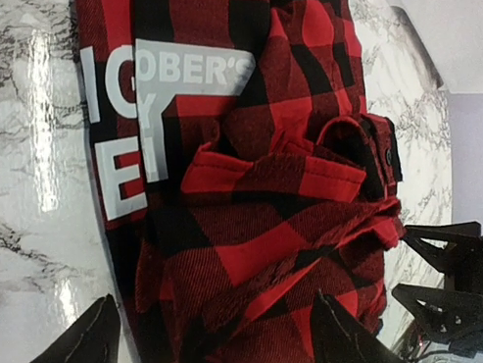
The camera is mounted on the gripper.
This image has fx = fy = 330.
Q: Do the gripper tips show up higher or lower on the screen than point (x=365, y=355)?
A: higher
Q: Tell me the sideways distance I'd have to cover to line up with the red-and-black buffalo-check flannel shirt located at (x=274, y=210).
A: right: 2.8 centimetres
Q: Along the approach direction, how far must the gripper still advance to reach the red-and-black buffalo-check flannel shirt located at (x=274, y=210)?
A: about 6.0 centimetres
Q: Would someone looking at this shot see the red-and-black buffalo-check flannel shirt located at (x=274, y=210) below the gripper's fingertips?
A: no
